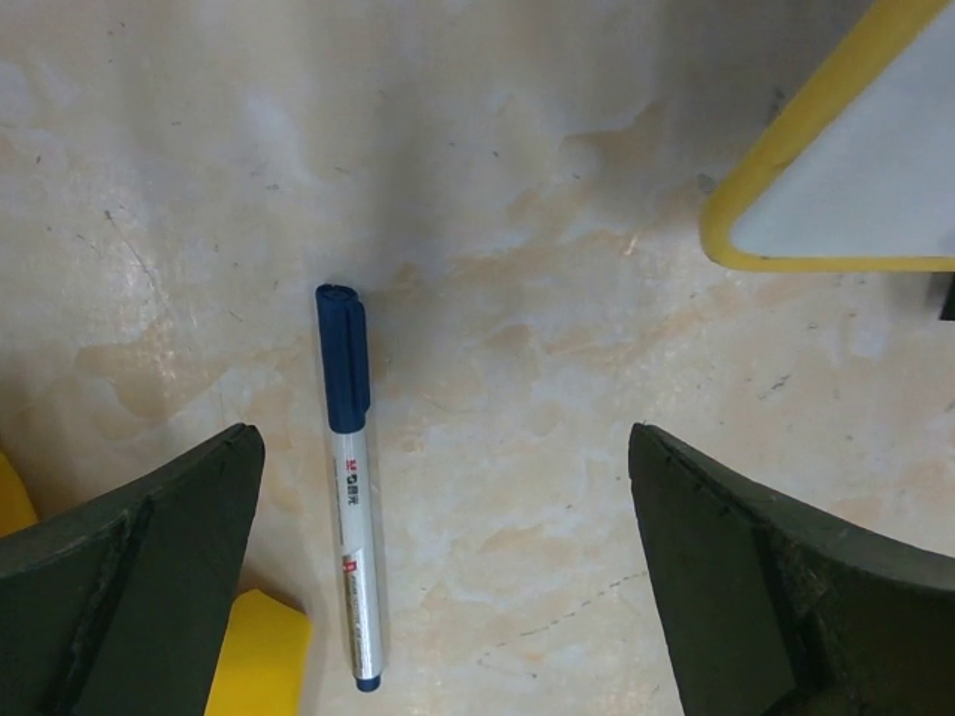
What's the sideways correction so the jaws line up with the blue marker cap at (342, 316), in cm? Positive means right.
-2.8
With 1.9 cm more along my pointing direction, would I still be short of the blue marker cap at (342, 316)? Write 1 for yes and 0 for no.
1
